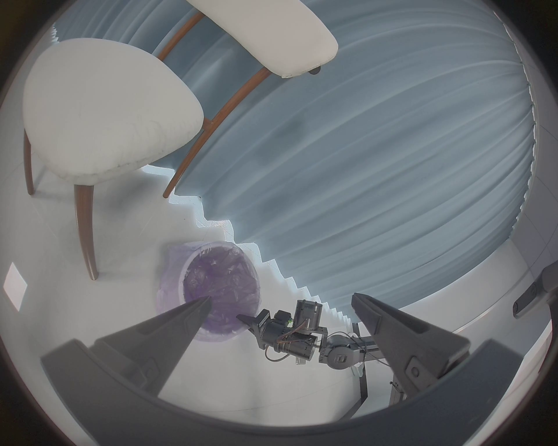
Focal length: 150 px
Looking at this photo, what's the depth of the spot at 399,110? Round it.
35 centimetres.
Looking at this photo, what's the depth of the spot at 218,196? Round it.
62 centimetres.
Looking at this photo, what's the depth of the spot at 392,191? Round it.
54 centimetres.
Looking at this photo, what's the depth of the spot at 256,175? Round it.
52 centimetres.
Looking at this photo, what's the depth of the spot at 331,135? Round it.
46 centimetres.
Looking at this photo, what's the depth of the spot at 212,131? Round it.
38 centimetres.
